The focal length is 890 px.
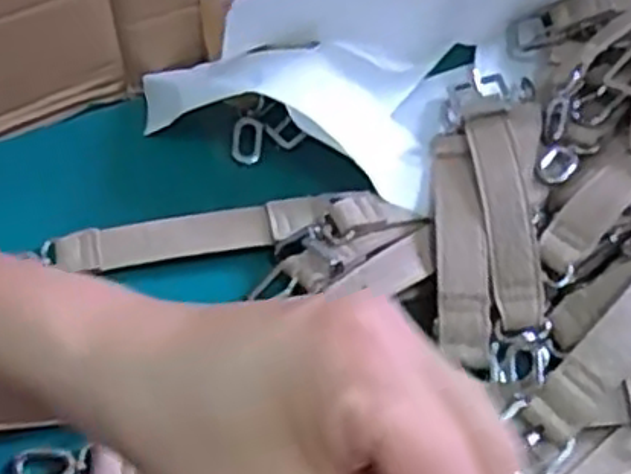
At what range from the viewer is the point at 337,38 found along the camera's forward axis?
534 millimetres

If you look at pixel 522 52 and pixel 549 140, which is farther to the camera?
pixel 522 52

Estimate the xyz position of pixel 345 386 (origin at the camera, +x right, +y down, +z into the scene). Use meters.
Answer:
(0.006, 0.033, 0.203)

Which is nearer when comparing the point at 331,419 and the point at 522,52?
the point at 331,419

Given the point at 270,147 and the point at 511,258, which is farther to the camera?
the point at 270,147

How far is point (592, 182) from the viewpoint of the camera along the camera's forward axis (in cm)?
47.7

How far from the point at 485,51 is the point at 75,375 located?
1.340 feet

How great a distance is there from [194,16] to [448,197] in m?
0.19

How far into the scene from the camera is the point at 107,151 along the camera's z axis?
20.52 inches

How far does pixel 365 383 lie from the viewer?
203 mm

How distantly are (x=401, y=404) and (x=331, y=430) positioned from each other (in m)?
0.02

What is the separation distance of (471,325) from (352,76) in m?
0.17

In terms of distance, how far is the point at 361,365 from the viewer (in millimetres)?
204

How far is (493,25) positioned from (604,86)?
7.8 cm

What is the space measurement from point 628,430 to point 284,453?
0.28 metres

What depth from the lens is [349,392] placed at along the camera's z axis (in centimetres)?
20.2

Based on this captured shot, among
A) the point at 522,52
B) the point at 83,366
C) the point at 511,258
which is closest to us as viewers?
the point at 83,366

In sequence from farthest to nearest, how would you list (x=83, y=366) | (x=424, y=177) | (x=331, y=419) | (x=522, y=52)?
(x=522, y=52), (x=424, y=177), (x=83, y=366), (x=331, y=419)

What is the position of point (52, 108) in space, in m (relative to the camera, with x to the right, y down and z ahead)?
(-0.161, -0.078, 0.532)

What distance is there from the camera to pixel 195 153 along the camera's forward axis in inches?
20.45

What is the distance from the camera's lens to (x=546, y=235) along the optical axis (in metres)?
0.46

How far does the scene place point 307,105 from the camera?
1.601 feet

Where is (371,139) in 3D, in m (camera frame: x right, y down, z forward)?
(0.032, -0.056, 0.509)
